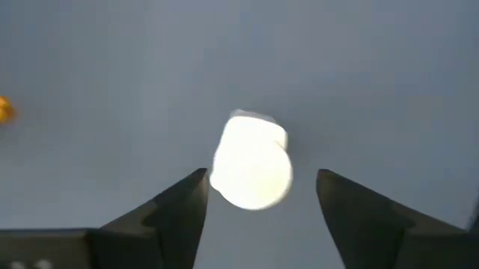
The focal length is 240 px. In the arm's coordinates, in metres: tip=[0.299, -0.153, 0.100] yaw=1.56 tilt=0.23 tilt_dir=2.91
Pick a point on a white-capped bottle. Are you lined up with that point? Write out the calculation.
White-capped bottle: pixel (252, 161)
Spot straight below the gripper: (261, 172)
Error right in the picture ≈ -0.004 m
Error up in the picture ≈ 0.006 m
Picture right, in the arm's axes = (cos(yaw), sin(yaw)) = (cos(1.56), sin(1.56)) = (0.011, 1.000)
Picture up, in the arm's axes = (-sin(yaw), cos(yaw)) = (-1.000, 0.011)
Move = error right * picture right + error up * picture up = -0.004 * (0.011, 1.000) + 0.006 * (-1.000, 0.011) = (-0.006, -0.004) m
Goal = tip + move = (0.299, -0.153) + (-0.006, -0.004) = (0.293, -0.157) m
Distance to move = sqrt((-0.006)^2 + (-0.004)^2) = 0.007 m
Lined up (within 0.02 m)? 0.007 < 0.02, so yes
